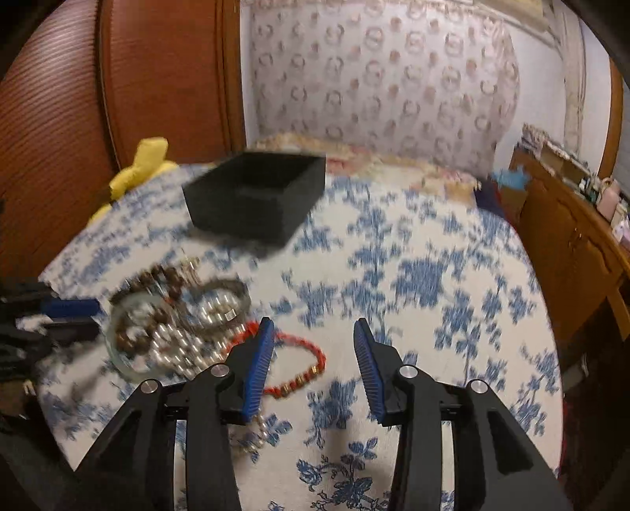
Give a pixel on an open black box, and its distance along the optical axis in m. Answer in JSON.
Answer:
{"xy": [256, 196], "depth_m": 0.207}

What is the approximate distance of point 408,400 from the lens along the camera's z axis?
0.066 metres

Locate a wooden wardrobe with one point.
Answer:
(118, 78)

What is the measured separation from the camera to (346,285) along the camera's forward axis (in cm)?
20.6

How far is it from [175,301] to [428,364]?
20.9 cm

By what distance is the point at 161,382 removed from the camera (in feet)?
0.447

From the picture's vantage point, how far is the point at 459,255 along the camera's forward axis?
23.3cm

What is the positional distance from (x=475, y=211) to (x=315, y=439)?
36.2cm

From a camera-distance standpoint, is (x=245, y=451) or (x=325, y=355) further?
(x=325, y=355)

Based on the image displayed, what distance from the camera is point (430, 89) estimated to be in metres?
1.369

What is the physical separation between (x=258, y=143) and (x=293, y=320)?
4.543 feet

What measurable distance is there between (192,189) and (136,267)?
0.364ft

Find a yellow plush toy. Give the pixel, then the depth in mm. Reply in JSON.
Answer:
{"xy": [138, 169], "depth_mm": 541}

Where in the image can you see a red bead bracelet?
(311,356)

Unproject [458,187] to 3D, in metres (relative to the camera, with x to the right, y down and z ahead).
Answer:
(0.717, -0.386, 1.005)

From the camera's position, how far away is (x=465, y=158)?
1.602 metres

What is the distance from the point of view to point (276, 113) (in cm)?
193.7

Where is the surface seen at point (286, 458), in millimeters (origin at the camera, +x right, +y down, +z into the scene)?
(-16, 113, 108)

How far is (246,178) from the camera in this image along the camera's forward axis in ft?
1.103

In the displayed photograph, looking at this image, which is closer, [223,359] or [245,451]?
[245,451]

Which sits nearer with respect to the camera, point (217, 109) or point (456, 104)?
point (217, 109)
